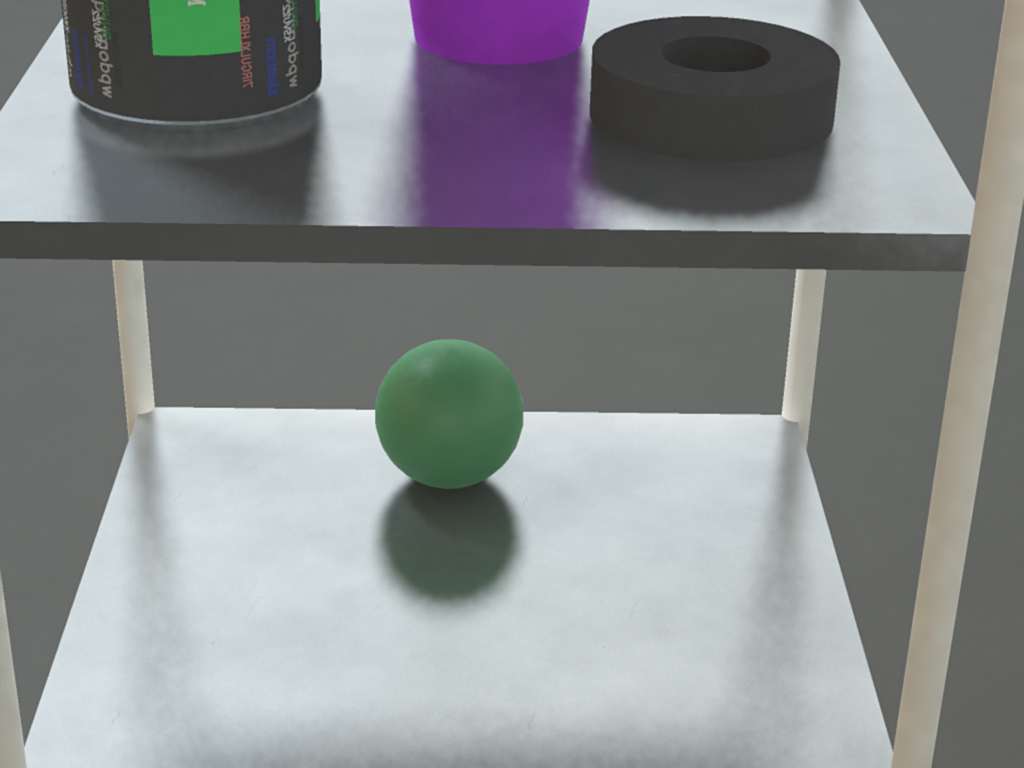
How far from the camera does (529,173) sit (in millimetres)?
506

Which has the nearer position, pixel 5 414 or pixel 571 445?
pixel 571 445

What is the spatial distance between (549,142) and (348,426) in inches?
10.12

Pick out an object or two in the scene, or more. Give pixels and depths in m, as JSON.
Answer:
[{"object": "ball", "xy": [449, 414], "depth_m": 0.681}]

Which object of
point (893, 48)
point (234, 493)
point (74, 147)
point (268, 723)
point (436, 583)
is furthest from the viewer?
point (893, 48)

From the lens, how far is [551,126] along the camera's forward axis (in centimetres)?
53.8

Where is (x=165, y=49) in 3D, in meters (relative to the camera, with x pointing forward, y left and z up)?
(0.512, 0.095, 0.092)

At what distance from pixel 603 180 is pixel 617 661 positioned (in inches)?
7.49

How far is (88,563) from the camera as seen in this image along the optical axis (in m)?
0.667

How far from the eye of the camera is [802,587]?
663 mm

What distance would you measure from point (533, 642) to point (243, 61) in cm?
22.5

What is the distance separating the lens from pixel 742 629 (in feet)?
2.099

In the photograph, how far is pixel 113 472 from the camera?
109.8 cm

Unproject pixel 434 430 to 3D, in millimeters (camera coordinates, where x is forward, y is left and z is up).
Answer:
(682, 28, -17)

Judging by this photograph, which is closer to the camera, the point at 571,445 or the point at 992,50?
the point at 571,445

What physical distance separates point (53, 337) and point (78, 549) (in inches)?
10.31

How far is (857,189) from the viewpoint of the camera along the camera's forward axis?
0.501m

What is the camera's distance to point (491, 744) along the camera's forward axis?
0.584m
